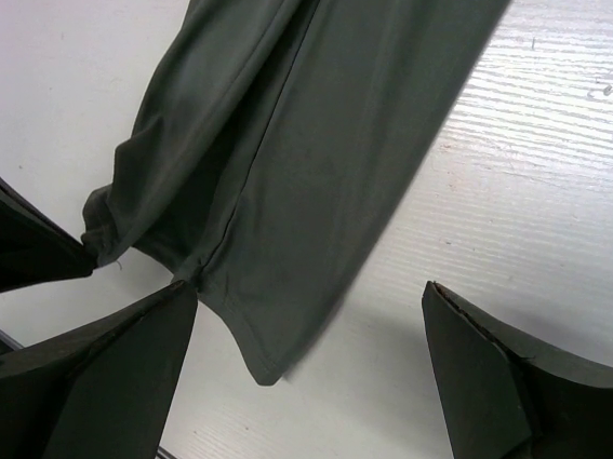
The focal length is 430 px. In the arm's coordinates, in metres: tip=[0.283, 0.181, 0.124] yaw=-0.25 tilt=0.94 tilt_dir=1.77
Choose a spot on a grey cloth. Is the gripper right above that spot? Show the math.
Grey cloth: at (301, 95)
Going straight down, the gripper lands at: (413, 263)
Gap right in the picture ≈ -0.075 m
Gap up in the picture ≈ 0.103 m
Picture right, in the arm's axes = (cos(yaw), sin(yaw)) = (cos(-0.25), sin(-0.25)) = (0.969, -0.247)
Picture up, in the arm's axes = (-sin(yaw), cos(yaw)) = (0.247, 0.969)
Move = gap right × picture right + gap up × picture up = -0.075 × (0.969, -0.247) + 0.103 × (0.247, 0.969) = (-0.047, 0.118) m
Target = tip + move = (0.283, 0.181) + (-0.047, 0.118) = (0.236, 0.299) m
Length of the move = √((-0.047)² + 0.118²) = 0.127 m
Lined up (within 0.02 m)? 0.127 ≥ 0.02, so no
